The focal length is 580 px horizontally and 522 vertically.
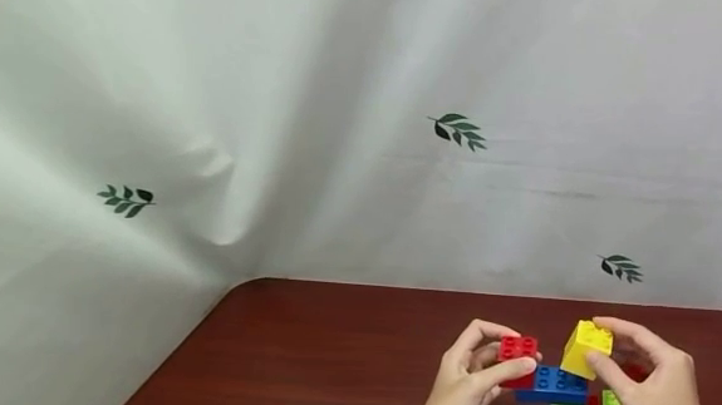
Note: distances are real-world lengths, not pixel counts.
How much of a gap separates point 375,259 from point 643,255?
0.34 meters

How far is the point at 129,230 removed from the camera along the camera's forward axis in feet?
2.13

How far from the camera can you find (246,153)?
70.6 centimetres

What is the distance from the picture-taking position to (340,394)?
66.1 cm

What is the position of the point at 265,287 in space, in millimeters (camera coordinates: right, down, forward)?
(-127, 133, 878)

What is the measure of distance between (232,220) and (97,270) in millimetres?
177

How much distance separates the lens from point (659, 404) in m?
0.38

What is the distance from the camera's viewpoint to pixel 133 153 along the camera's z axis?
652mm

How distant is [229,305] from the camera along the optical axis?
83.6 centimetres

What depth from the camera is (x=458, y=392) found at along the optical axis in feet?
1.48

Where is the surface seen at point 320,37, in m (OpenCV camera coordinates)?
(-0.035, -0.177, 0.606)

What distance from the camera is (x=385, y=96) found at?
62.9 centimetres

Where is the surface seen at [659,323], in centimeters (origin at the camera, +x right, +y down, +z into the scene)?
(37.0, 17.1, 66.2)

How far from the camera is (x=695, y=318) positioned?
0.66m
